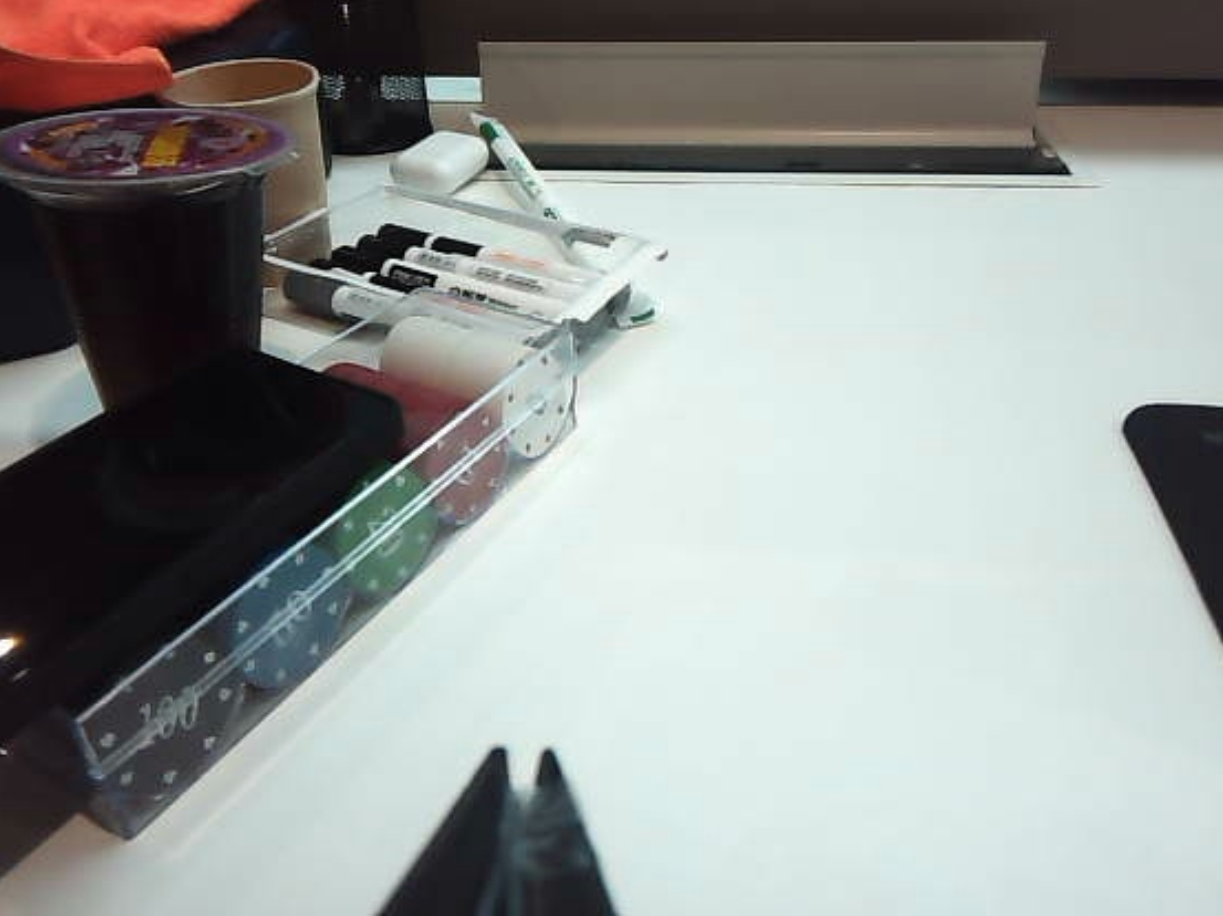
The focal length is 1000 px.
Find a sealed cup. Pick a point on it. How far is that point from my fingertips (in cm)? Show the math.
Where the fingertips would meet: at (517, 790), depth: about 9.5 cm
Sealed cup: at (144, 242), depth: about 29.5 cm
Forward = object depth - fingertip depth = 29.5 - 9.5 = 20.0 cm
Right of the fingertips: about -12.9 cm
Down from the fingertips: about -8.1 cm
Distance = sqrt(forward^2 + right^2 + down^2) = sqrt(20.0^2 + (-12.9)^2 + (-8.1)^2) = 25.1 cm
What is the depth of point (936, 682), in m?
0.27
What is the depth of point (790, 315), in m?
0.45
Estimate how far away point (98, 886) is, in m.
0.22
